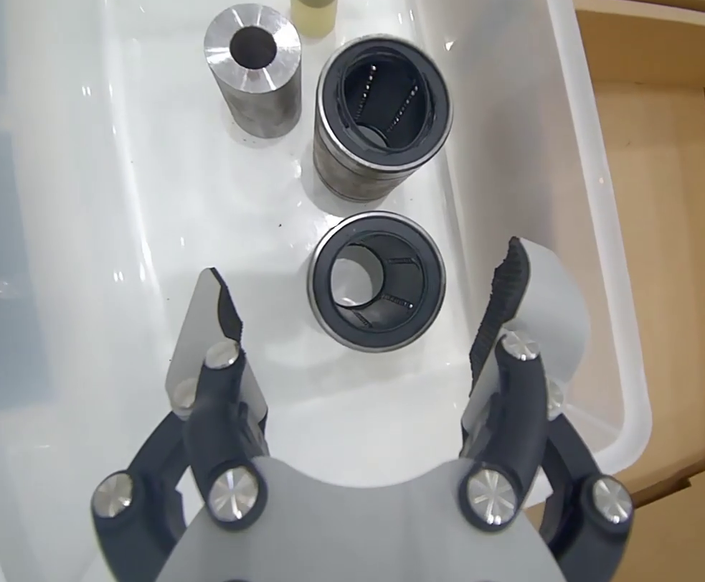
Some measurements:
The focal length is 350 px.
At what distance from the camera does the surface at (176, 50) appear, in centimeters? Roughly is fine. Number only. 18
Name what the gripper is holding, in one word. nothing
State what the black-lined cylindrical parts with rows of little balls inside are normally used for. guiding smooth sliding along a shaft
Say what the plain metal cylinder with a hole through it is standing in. a white plastic bin
